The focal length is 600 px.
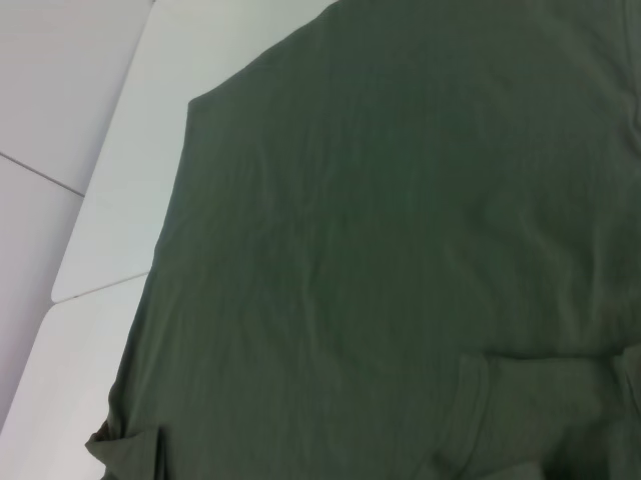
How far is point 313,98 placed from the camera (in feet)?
1.912

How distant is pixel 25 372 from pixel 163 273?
298 millimetres

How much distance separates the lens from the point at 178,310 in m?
0.593

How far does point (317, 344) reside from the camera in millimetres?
439

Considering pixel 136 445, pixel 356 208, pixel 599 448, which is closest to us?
pixel 599 448

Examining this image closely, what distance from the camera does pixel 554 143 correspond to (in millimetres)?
371

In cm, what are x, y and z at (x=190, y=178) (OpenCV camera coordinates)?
(-15.6, -7.2, 69.7)

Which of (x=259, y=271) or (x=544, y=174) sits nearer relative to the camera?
(x=544, y=174)

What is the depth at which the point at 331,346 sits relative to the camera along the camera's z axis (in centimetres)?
42.9

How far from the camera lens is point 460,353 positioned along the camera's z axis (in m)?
0.355

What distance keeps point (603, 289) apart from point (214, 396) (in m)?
0.314

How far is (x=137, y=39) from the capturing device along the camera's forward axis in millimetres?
1036

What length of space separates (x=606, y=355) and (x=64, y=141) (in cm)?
85.7

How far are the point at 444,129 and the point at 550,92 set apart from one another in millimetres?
79

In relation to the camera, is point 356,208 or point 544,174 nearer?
point 544,174

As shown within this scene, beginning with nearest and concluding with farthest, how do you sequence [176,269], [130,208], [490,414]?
1. [490,414]
2. [176,269]
3. [130,208]

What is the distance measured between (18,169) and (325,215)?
588 millimetres

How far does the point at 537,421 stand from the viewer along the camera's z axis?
30.6cm

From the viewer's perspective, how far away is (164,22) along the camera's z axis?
0.980 m

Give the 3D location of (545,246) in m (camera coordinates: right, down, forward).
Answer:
(0.124, 0.003, 0.345)

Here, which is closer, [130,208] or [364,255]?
[364,255]

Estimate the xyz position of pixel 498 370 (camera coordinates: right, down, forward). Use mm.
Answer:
(94, 71, 334)

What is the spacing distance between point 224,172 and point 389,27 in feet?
0.739
